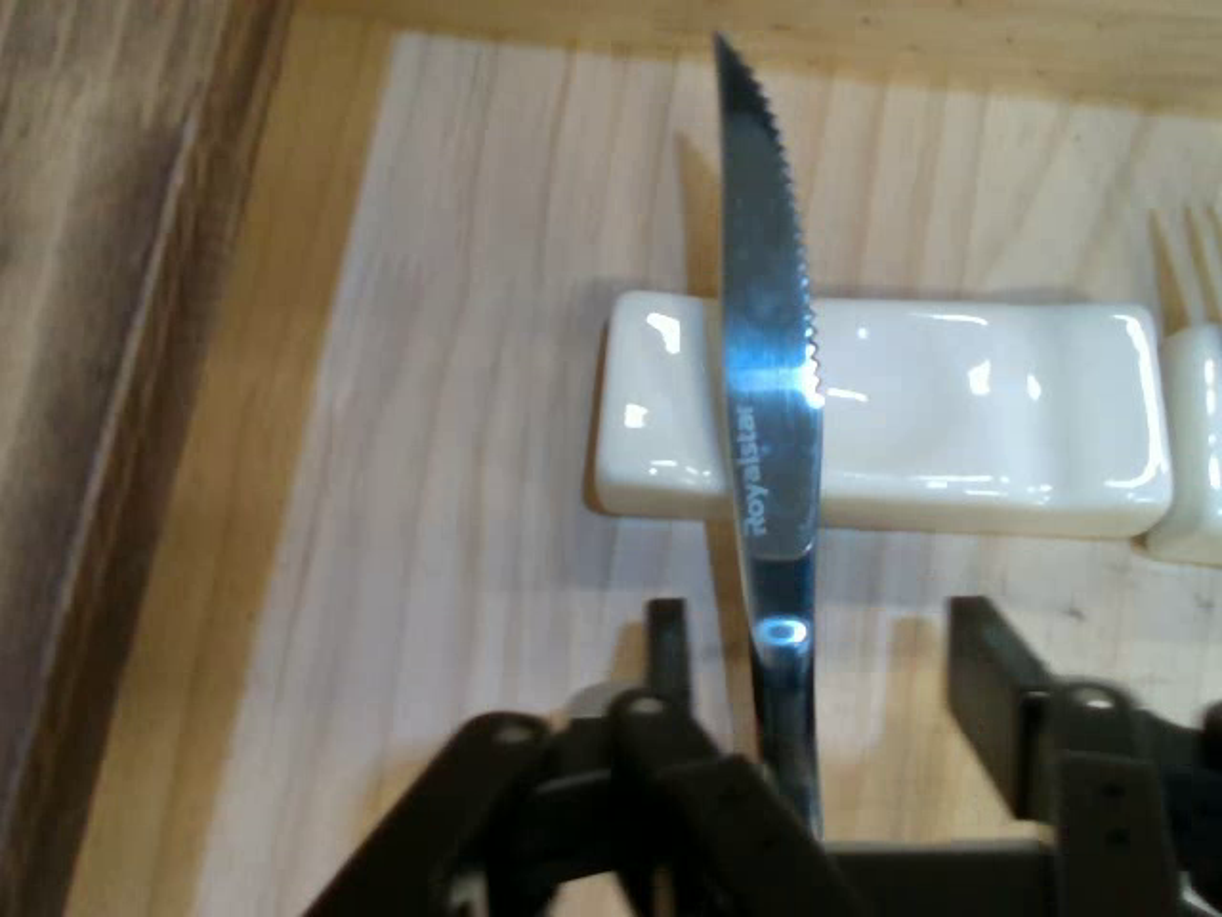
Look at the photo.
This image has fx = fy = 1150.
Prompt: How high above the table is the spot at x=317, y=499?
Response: roughly 0.0 cm

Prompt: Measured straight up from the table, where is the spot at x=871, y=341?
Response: roughly 1.9 cm

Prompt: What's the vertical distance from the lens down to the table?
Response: roughly 23.3 cm

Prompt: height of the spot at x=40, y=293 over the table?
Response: roughly 10.9 cm

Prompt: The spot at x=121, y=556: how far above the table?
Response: roughly 10.2 cm

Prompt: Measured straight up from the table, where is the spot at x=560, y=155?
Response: roughly 0.0 cm

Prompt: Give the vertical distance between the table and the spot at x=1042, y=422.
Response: roughly 1.9 cm

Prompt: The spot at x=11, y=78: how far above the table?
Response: roughly 10.9 cm

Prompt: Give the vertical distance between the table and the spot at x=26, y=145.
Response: roughly 10.9 cm

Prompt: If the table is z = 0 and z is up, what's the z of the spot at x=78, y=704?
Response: roughly 10.2 cm

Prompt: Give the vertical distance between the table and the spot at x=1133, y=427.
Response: roughly 1.9 cm

